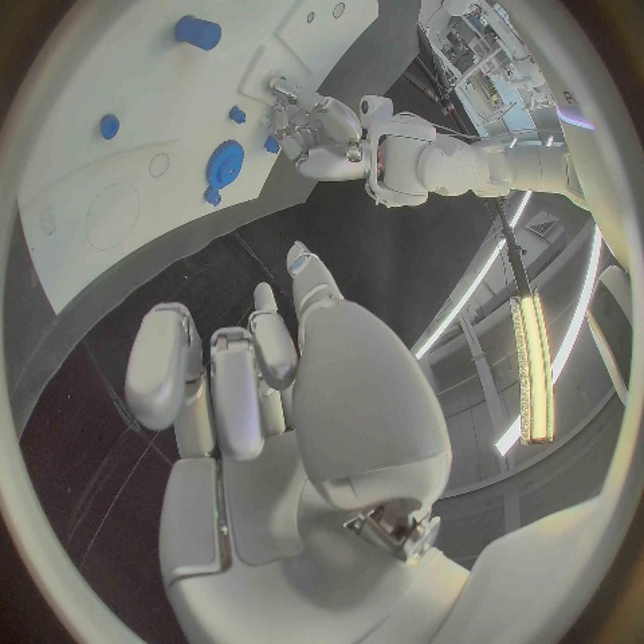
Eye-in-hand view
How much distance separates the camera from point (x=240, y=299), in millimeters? Approximately 860 mm
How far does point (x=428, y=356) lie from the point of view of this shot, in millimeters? Approximately 2813 mm
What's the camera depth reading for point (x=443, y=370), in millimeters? Approximately 2528 mm
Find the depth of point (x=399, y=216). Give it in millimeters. Approximately 972 mm
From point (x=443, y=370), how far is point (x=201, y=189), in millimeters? Approximately 3360 mm
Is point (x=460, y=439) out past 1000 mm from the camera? Yes
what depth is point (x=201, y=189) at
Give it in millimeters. Approximately 203 mm
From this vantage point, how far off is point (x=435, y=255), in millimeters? Approximately 1039 mm
